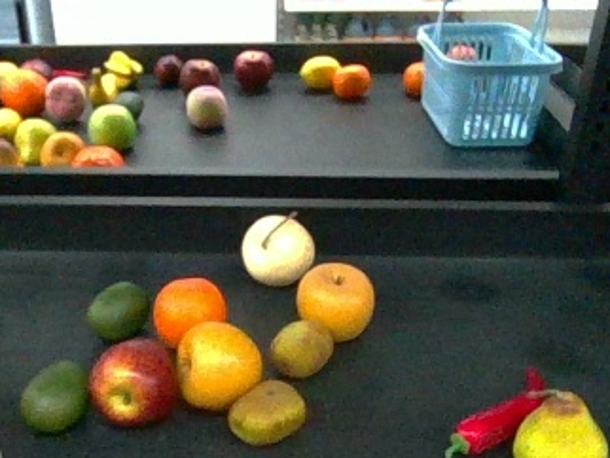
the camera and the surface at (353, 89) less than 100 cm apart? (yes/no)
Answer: no
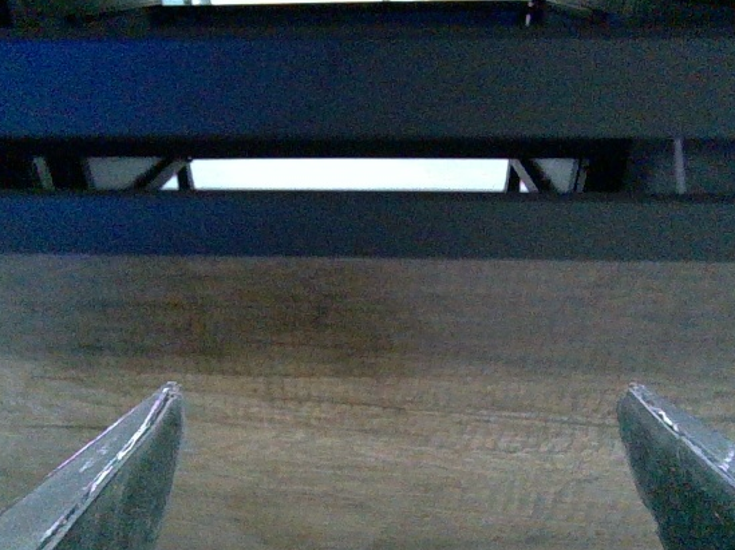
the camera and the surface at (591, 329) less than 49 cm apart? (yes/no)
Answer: yes
